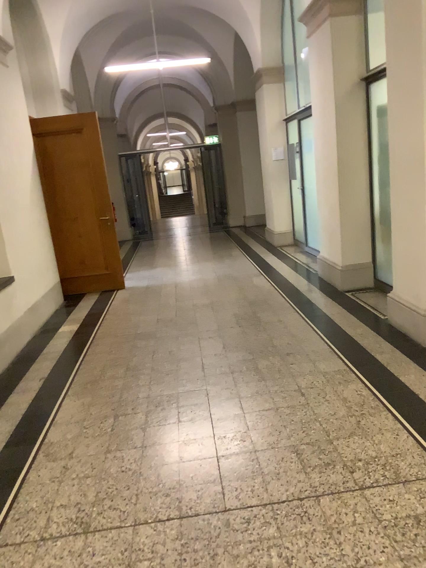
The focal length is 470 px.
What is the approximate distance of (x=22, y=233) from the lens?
15.8 feet

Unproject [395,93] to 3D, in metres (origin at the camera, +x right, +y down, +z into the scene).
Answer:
(1.34, -1.40, 3.48)

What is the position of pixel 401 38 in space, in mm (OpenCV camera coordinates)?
(1315, -1714, 3307)

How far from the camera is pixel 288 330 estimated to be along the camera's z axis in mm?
4203

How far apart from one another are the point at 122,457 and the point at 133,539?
0.62m

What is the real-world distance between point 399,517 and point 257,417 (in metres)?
1.02

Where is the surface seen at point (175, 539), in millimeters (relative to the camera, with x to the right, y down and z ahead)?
(-158, 1053, 1935)

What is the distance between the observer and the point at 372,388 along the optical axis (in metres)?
2.97

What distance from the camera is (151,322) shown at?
4.87 m

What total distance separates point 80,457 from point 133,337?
192 centimetres

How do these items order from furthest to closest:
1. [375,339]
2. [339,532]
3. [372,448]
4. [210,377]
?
[375,339]
[210,377]
[372,448]
[339,532]

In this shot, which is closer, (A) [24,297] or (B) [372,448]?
(B) [372,448]

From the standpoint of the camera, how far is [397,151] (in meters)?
3.59

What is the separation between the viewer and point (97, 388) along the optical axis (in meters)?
3.42

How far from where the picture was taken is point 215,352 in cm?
388

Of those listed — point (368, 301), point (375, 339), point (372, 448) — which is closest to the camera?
point (372, 448)

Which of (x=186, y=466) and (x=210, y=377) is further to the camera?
(x=210, y=377)

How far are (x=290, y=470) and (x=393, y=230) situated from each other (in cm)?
229

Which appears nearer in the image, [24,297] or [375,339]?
[375,339]

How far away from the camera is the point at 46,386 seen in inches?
140

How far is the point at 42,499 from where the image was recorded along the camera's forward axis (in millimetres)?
2279

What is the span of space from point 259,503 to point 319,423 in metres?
0.71

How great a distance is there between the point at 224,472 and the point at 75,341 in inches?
101
